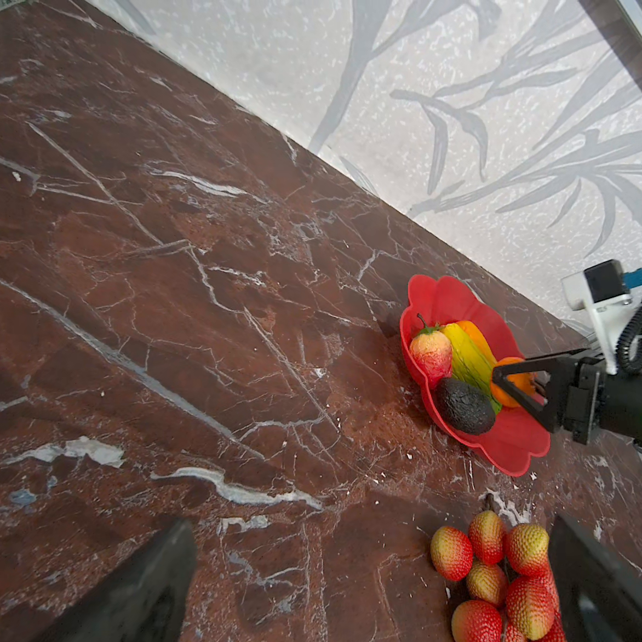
[INFO] left or right from the jaws to the dark avocado: right
[INFO] the dark avocado ahead of fingertips along the gripper's axis: 27.0 cm
